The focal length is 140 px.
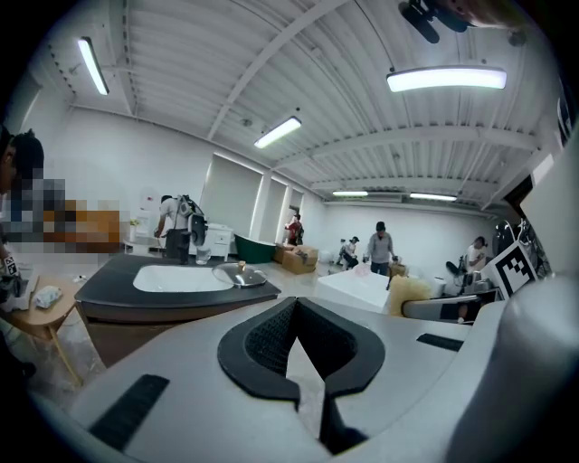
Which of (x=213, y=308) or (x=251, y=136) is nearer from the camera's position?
(x=213, y=308)

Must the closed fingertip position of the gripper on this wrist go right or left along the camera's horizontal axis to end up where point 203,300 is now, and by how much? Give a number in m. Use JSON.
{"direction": "left", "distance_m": 0.326}

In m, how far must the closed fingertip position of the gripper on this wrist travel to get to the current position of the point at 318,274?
3.693

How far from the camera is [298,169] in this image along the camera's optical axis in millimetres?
3962

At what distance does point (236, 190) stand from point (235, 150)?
1.028 metres

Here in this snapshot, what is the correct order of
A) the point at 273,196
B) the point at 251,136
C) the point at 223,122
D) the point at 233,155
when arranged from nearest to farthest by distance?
the point at 223,122
the point at 251,136
the point at 233,155
the point at 273,196

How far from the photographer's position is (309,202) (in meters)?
5.278

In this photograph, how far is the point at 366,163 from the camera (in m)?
2.766

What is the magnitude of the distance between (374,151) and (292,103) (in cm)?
177.1

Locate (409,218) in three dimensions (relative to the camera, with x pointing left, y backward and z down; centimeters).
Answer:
(-375.7, -369.1, -41.1)

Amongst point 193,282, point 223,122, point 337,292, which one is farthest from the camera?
point 223,122

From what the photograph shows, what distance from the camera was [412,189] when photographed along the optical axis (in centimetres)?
312.4

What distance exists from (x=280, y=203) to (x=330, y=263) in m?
2.916

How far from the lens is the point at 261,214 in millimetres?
3996

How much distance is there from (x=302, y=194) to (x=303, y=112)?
3.395 meters

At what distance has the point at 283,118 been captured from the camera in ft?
6.443

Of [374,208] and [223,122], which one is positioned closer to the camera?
[223,122]

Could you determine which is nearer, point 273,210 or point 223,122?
point 223,122

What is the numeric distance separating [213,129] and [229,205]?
6.064ft

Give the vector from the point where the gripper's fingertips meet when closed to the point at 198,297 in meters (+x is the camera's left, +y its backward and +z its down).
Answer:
(0.350, -0.295, 0.188)

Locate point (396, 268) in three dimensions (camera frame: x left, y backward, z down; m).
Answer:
(-2.836, -3.208, 1.030)

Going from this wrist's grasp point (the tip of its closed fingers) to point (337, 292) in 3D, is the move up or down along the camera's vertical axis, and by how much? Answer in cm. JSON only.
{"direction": "down", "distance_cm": 57.0}

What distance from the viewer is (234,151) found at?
116.07 inches

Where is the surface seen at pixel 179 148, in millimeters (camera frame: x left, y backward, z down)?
(2527, -2232, -1822)

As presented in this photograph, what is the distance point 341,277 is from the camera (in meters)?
1.768

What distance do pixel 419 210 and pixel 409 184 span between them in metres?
1.586

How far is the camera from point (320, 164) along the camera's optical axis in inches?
130.94
